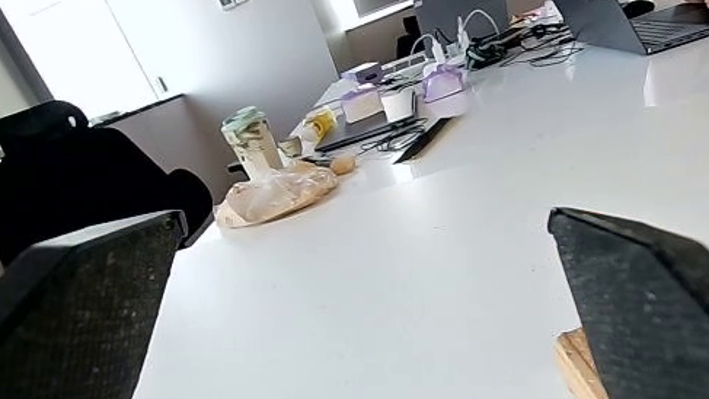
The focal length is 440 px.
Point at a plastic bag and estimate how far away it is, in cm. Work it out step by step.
Pixel: (290, 190)
Edge pixels: (216, 216), (333, 173)
Span in the image = sqrt((333 - 216)**2 + (216 - 173)**2) = 125 px
Physical span ~ 20.7 cm
Depth = focal length * physical span / span in the image = 440 * 20.7 / 125 = 72.9 cm
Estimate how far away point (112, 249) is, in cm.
7.3
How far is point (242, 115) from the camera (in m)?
0.793
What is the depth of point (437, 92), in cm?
104.2
